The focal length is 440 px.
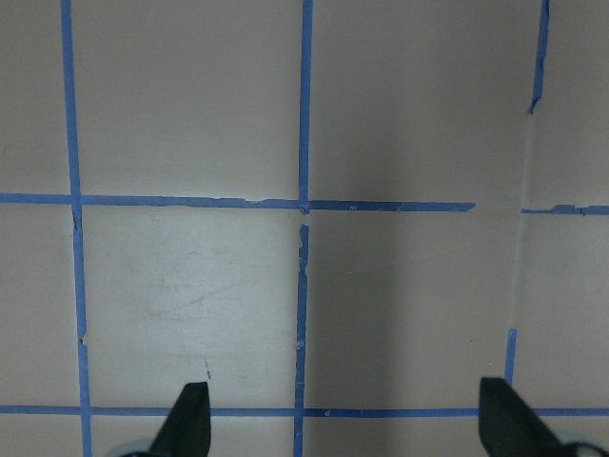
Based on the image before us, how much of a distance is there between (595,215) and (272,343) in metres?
0.386

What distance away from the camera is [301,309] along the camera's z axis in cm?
49.0

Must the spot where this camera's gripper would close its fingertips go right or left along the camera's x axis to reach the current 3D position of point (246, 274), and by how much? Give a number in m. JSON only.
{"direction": "left", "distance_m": 0.079}

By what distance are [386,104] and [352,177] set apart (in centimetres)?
8.4

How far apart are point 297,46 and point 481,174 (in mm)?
237

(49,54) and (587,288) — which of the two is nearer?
(49,54)

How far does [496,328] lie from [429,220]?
0.150 metres

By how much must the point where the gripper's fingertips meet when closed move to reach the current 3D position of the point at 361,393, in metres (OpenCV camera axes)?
(0.049, 0.133, 0.347)

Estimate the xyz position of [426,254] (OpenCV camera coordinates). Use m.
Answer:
(0.130, 0.030, 0.486)

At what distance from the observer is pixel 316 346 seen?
0.497 meters

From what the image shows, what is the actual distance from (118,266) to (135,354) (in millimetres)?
102

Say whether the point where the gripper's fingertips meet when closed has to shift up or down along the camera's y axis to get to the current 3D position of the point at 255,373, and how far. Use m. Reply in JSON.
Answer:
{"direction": "down", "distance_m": 0.107}

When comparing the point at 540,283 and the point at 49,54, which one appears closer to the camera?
the point at 49,54

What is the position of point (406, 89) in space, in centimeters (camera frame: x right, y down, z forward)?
(10.2, -14.5, 45.9)

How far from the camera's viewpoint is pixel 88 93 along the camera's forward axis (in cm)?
44.8

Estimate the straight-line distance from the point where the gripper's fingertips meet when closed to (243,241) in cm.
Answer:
32.9

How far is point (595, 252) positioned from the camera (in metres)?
0.493

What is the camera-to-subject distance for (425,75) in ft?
1.500

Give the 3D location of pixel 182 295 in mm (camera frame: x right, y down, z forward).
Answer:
(-139, 74, 483)

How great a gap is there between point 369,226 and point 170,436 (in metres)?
0.384

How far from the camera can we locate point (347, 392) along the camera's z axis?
1.661ft

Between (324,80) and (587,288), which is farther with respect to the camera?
(587,288)

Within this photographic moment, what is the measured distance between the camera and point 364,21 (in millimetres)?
447

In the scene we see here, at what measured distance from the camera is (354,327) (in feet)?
1.624

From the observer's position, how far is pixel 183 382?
1.632ft
